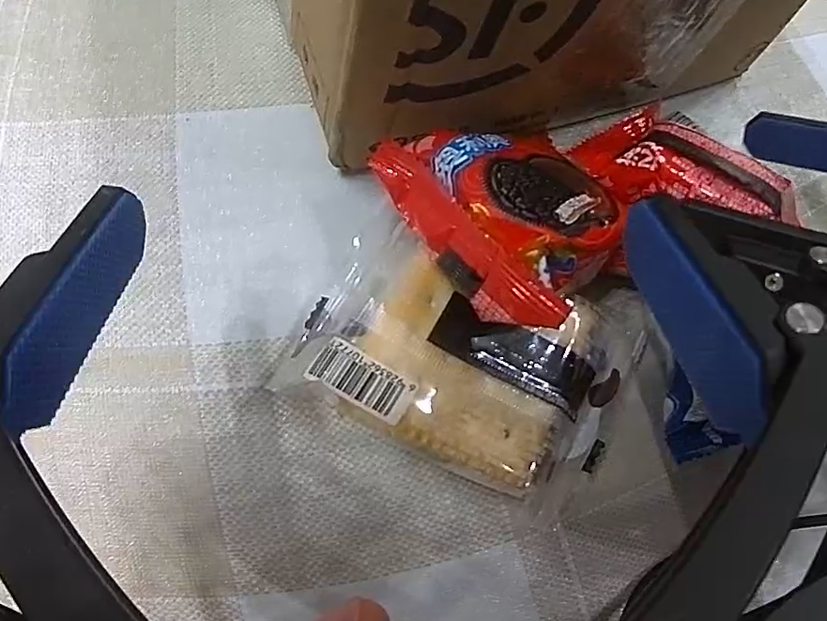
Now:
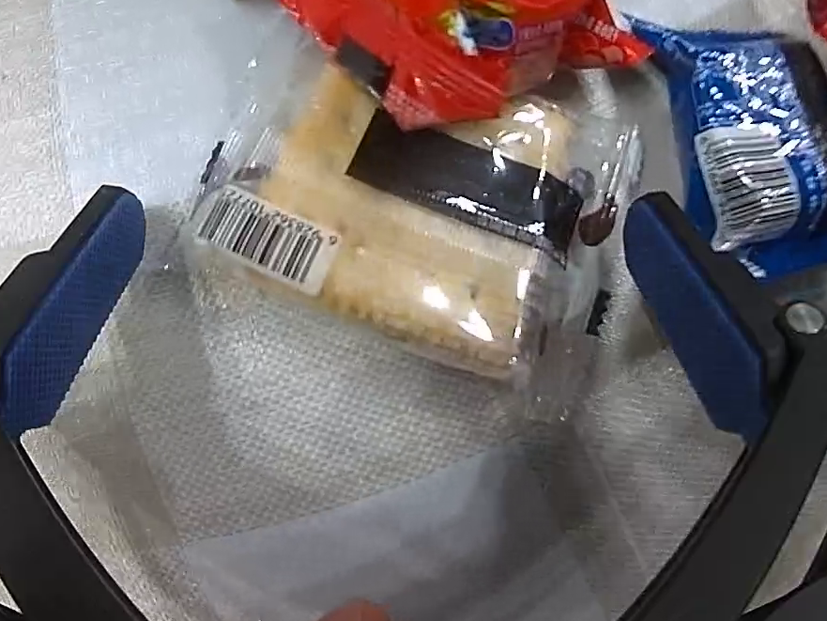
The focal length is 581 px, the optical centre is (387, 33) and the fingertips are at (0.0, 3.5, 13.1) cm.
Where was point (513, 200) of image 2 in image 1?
[545, 370]
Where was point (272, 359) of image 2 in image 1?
[340, 465]
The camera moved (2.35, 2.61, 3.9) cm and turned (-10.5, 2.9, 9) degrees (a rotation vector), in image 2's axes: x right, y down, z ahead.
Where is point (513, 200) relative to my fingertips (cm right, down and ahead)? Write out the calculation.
Match in image 1: (545, 370)
Lens distortion: too large to triangulate
Estimated depth: about 11.0 cm
Right of the camera: about 2.5 cm
Down from the camera: about 3.3 cm
Offset = (right, down, depth) - fingertips = (2.5, 3.3, 11.0) - (0.0, 3.5, 13.1) = (2.5, -0.2, -2.1) cm
Between the fingers? maybe
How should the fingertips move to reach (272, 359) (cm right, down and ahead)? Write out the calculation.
Match in image 1: (340, 465)
Lens distortion: too large to triangulate
Estimated depth: about 11.7 cm
Right of the camera: about -2.6 cm
Down from the camera: about 7.5 cm
Offset = (right, down, depth) - fingertips = (-2.6, 7.5, 11.7) - (0.0, 3.5, 13.1) = (-2.6, 4.0, -1.4) cm
Between the fingers? no
